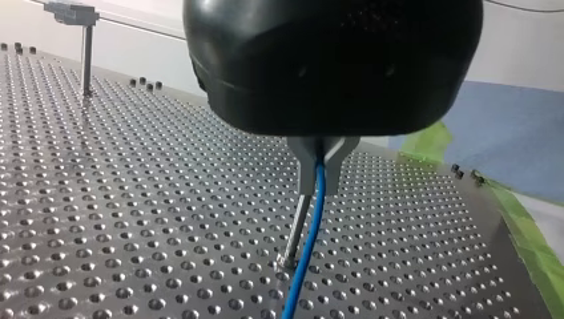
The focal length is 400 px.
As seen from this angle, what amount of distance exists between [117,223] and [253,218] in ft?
0.345

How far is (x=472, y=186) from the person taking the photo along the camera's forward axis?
0.562 metres

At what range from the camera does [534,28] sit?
1.097 metres

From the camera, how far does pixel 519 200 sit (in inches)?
22.32

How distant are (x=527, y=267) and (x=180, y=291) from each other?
31.3 centimetres

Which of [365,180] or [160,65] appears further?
[160,65]

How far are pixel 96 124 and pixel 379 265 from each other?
344mm

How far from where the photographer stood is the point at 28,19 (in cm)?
117.5

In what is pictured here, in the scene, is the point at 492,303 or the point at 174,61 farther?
the point at 174,61

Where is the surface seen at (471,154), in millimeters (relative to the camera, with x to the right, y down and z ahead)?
(359, -34, 788)

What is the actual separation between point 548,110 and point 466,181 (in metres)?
0.500

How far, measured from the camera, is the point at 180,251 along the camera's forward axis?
0.910 feet

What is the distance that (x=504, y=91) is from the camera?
38.59 inches

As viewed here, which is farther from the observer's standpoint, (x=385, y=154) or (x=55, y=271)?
(x=385, y=154)

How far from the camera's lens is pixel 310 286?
277 millimetres

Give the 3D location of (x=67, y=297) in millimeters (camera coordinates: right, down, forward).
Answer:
(-117, 67, 216)

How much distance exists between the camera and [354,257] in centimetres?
31.9
